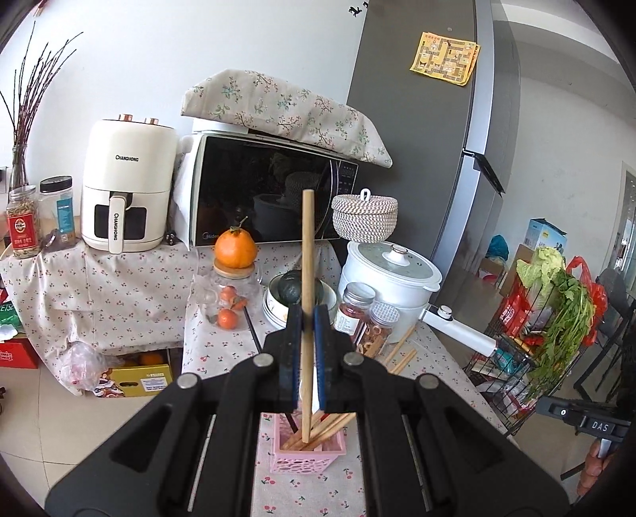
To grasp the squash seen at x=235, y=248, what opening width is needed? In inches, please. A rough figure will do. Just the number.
3
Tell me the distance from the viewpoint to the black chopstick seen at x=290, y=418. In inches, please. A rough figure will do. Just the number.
9
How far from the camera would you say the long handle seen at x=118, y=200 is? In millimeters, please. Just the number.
351
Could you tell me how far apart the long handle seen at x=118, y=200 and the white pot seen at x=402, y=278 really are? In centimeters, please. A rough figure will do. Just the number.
57
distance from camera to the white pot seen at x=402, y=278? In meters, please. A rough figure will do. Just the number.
0.44
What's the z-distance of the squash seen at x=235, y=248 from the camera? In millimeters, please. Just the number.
421
